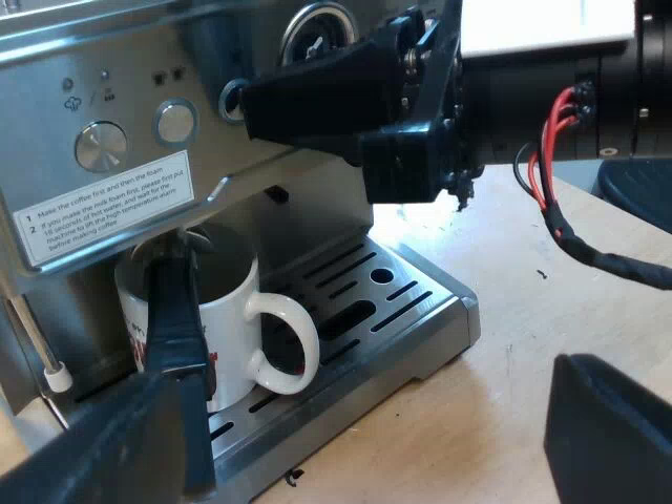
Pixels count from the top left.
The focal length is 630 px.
From the espresso machine @ (126, 63) to the white mug @ (226, 315) it is 6.5 inches.
Going straight from the knob @ (102, 145) to the steam wand @ (42, 352) covers 7.3 inches.
The distance of the white instruction label @ (110, 204) from point (292, 322) is about 5.7 inches.
The range from the camera to the espresso machine @ (126, 63) is 8.6 inches.
In the real scene, point (617, 443) and point (555, 379) are separated by 0.9 inches, point to point.
The picture puts the steam wand @ (42, 352) at a depth of 14.3 inches.
